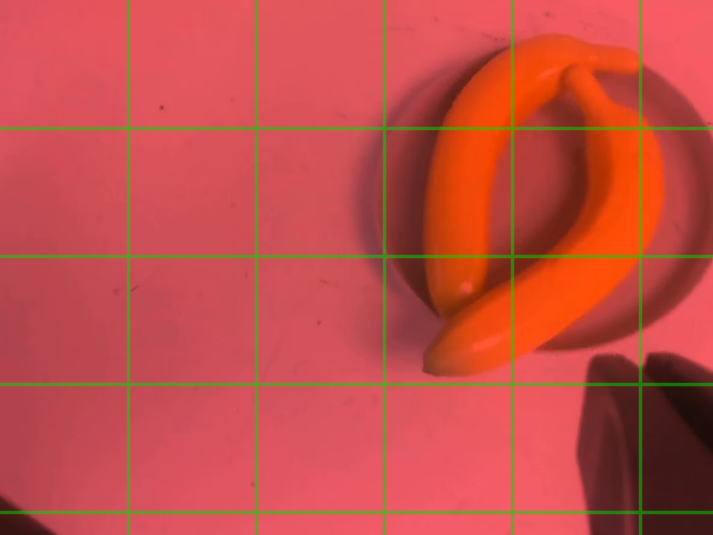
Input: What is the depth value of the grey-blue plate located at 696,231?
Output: 40.0 centimeters.
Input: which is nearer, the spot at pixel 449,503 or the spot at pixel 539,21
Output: The spot at pixel 449,503.
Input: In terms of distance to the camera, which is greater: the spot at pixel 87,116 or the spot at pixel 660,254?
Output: The spot at pixel 87,116.
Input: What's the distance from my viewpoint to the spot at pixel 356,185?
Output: 44.0 centimeters.
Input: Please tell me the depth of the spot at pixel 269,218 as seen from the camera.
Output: 44.5 centimeters.
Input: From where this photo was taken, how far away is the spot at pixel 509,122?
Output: 40.4 centimeters.
